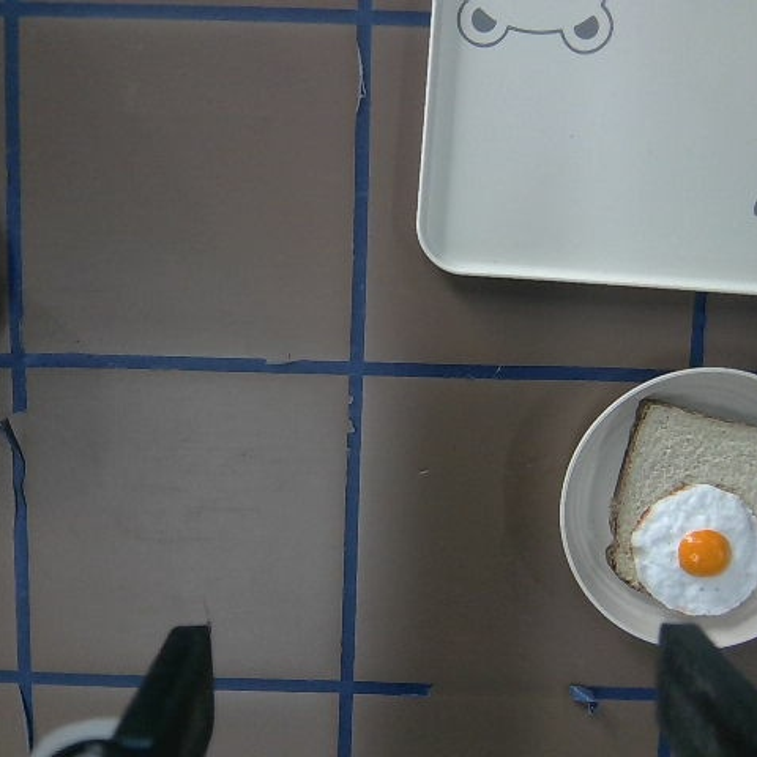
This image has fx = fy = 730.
Prompt: Test item: indicate whether the bread is located left or right of the gripper.
(A) left (B) right
Response: B

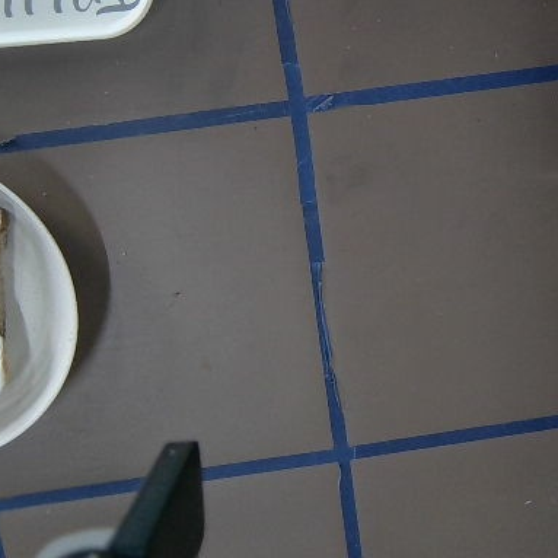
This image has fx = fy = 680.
Prompt: Test item: indicate whether the plate near (40, 302) is located left or right of the gripper.
(A) right (B) left
Response: B

